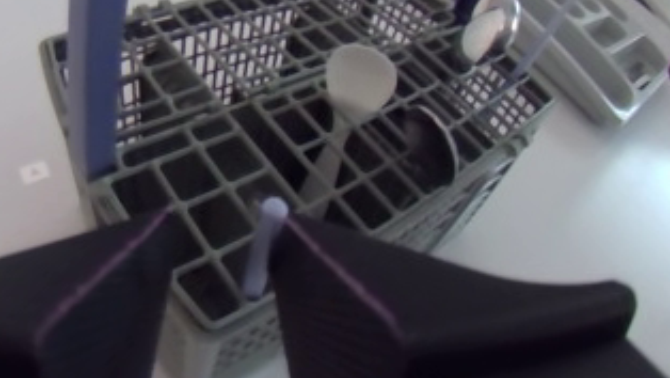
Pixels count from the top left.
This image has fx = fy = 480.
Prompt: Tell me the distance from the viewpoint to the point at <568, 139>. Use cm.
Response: 42.9

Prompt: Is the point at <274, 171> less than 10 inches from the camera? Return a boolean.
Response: True

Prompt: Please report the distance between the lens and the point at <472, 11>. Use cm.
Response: 25.1

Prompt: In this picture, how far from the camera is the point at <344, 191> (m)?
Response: 0.165

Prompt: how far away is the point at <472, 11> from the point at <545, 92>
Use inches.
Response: 2.4

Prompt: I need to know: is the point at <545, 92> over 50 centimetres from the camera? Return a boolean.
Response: False

